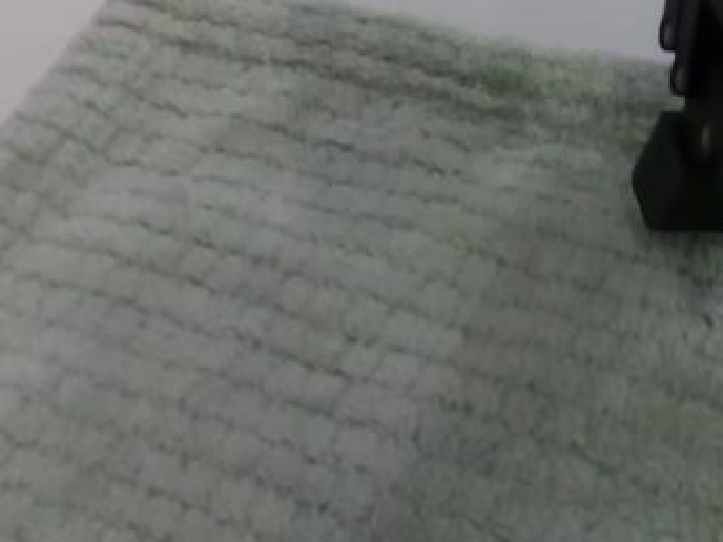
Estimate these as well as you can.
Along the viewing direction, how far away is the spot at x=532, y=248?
Around 26.1 cm
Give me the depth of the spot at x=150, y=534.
Around 23.8 cm
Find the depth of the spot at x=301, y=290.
Around 26.7 cm
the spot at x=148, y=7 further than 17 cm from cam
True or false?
True
